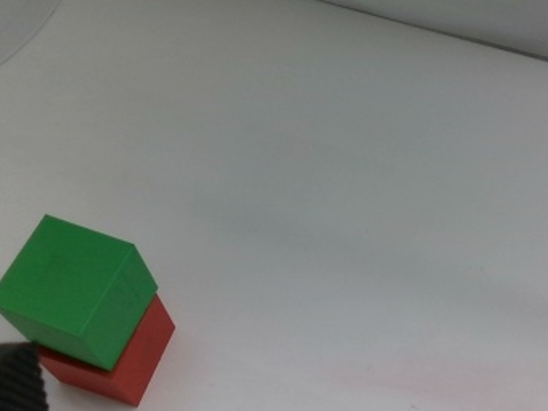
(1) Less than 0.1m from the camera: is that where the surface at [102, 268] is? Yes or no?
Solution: no
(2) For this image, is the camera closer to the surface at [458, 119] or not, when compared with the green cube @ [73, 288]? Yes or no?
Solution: no
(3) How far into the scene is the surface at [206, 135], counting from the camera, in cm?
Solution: 51.6cm
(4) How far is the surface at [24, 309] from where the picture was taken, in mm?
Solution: 337mm
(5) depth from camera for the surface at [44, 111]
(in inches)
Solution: 21.2in
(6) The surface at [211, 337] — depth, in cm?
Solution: 43.6cm
